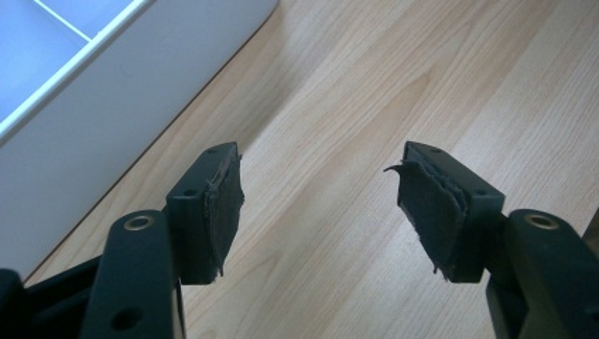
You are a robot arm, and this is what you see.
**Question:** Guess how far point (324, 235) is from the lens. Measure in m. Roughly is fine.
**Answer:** 0.17 metres

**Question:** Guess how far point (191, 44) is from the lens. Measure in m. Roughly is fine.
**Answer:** 0.14 metres

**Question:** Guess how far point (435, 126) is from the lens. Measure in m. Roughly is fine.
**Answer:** 0.18 metres

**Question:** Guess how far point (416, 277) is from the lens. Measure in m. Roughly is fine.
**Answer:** 0.16 metres

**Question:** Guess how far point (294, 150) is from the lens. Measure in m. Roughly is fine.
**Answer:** 0.18 metres

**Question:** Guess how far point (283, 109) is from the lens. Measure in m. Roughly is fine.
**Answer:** 0.18 metres

